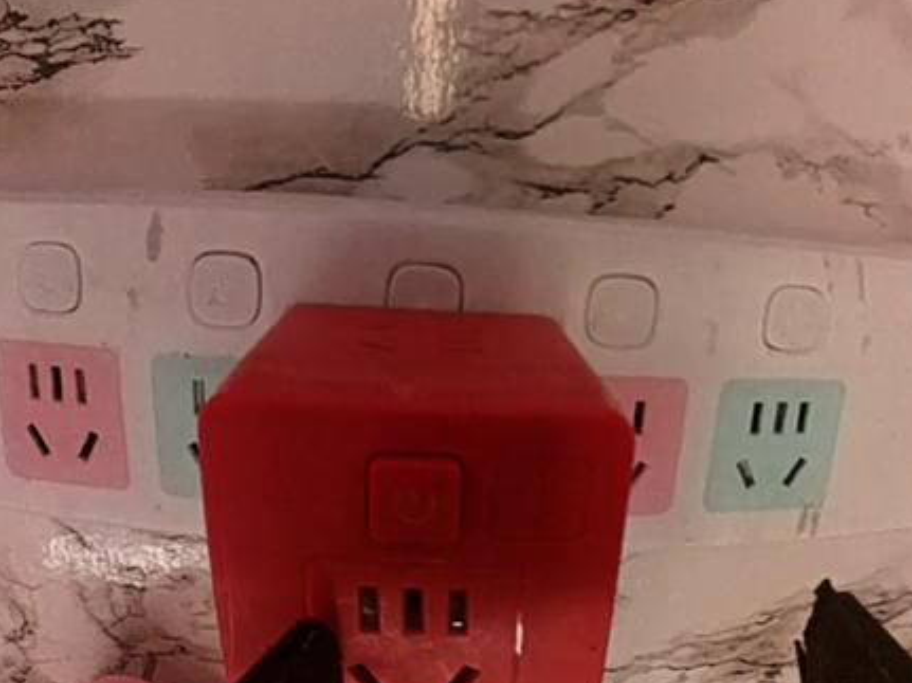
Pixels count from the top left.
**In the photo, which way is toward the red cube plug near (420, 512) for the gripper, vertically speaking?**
up

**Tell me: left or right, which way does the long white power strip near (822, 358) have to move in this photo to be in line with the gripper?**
left

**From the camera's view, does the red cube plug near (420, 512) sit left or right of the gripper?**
left

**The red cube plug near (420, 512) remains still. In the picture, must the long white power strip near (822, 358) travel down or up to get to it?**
down

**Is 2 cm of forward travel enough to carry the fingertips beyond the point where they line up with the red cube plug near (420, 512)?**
yes

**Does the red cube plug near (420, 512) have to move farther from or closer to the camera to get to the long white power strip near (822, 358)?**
farther

